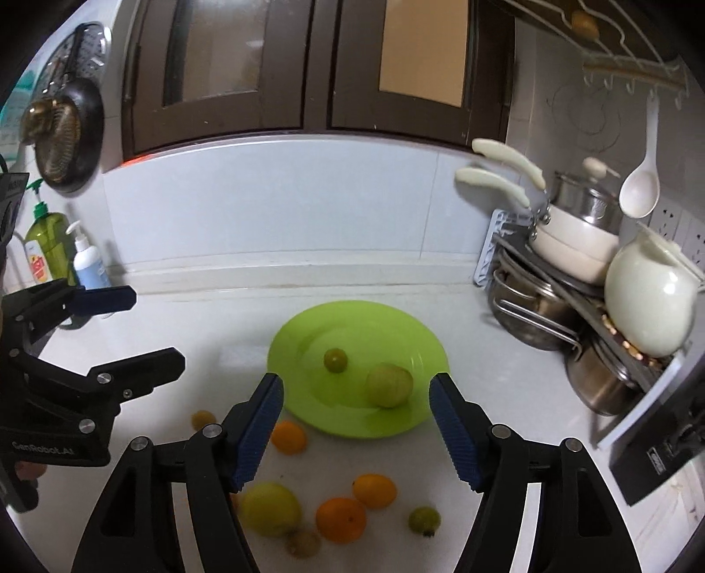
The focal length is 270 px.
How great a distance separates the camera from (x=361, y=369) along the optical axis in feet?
1.06

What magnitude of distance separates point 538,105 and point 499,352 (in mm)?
461

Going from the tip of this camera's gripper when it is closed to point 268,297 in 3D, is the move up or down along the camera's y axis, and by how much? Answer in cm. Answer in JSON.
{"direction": "up", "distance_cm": 4.5}

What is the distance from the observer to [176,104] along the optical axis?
0.30m

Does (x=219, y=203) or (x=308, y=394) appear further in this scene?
(x=219, y=203)

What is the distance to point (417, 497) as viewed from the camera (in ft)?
0.66

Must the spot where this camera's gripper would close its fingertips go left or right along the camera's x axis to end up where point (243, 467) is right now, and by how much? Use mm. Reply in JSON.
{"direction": "left", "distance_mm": 35}

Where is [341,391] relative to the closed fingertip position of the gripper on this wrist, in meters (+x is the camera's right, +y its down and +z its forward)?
(-0.019, 0.063, 0.165)

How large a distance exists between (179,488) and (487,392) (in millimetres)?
371

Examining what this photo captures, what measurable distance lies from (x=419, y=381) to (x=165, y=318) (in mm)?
398

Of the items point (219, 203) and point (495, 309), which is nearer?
point (219, 203)

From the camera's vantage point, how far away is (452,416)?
8.7 centimetres

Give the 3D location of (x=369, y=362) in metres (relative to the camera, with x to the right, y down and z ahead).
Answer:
(0.015, 0.075, 0.332)

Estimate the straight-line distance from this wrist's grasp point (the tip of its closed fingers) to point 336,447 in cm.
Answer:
15.7

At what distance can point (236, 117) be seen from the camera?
344mm

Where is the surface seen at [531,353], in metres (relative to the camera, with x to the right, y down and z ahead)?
(0.283, 0.082, 0.369)

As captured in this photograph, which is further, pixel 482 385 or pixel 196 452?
pixel 482 385

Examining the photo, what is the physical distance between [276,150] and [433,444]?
1.407 ft

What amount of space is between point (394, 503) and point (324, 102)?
54.5 cm

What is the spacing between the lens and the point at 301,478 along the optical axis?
211 millimetres

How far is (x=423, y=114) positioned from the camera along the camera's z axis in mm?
388

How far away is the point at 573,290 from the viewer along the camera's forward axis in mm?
287

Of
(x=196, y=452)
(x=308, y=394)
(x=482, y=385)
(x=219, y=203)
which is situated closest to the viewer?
(x=196, y=452)

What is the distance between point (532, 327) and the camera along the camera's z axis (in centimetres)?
36.2

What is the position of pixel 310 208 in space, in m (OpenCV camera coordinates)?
(-0.073, -0.147, 0.404)

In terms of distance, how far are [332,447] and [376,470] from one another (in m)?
0.05

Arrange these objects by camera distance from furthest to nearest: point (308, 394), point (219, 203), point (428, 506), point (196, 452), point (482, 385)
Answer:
point (219, 203), point (482, 385), point (308, 394), point (428, 506), point (196, 452)
